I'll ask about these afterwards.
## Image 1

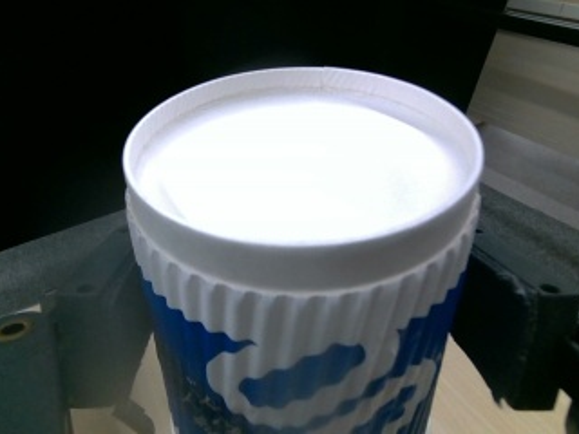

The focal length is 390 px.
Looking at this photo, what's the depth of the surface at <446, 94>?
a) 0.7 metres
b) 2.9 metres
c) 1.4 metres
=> c
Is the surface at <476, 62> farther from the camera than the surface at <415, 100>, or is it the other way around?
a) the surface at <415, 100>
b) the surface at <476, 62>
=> b
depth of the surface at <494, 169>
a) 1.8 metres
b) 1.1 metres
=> a
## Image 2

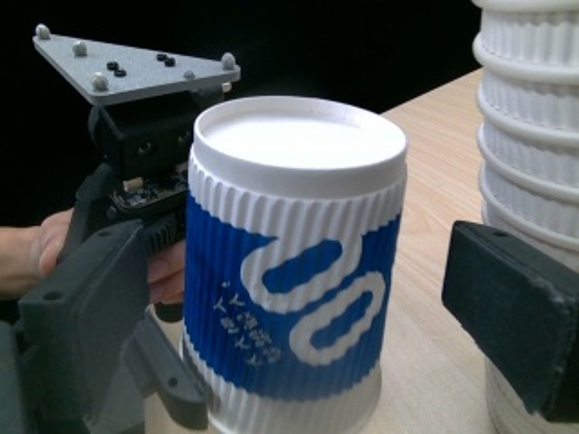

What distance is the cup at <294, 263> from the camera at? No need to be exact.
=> 0.1 metres
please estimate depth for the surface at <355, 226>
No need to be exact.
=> 0.1 metres
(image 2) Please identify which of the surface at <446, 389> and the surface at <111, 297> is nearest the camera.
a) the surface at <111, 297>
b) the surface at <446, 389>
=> a
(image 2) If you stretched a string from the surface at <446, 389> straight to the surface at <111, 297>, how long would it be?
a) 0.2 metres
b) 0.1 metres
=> a
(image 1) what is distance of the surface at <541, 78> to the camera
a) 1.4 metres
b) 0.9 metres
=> a
